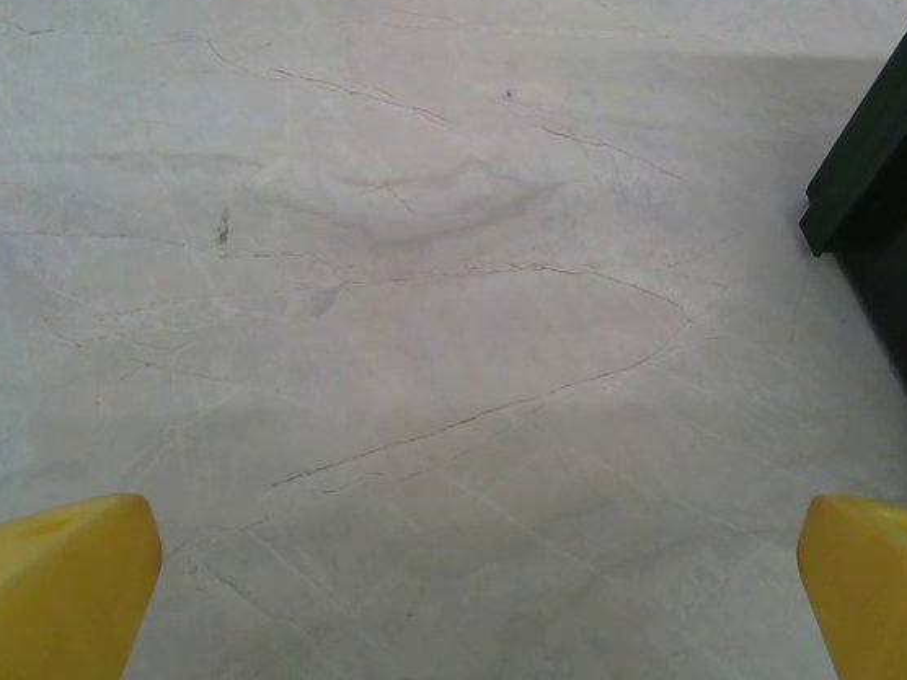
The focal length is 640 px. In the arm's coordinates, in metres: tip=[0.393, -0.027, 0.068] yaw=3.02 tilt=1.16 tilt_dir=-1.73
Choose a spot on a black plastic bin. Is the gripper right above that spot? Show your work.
Black plastic bin: at (904, 191)
Where the gripper would land: (460, 619)
Gap right in the picture ≈ 0.113 m
Gap up in the picture ≈ 0.091 m
Picture right, in the arm's axes = (cos(yaw), sin(yaw)) = (cos(3.02), sin(3.02)) = (-0.993, 0.121)
Picture up, in the arm's axes = (-sin(yaw), cos(yaw)) = (-0.121, -0.993)
Move = gap right · picture right + gap up · picture up = 0.113 · (-0.993, 0.121) + 0.091 · (-0.121, -0.993) = (-0.123, -0.077) m
Goal = tip + move = (0.393, -0.027) + (-0.123, -0.077) = (0.270, -0.104) m
Distance to move = √((-0.123)² + (-0.077)²) = 0.145 m
Lined up (within 0.02 m)? 0.145 ≥ 0.02, so no
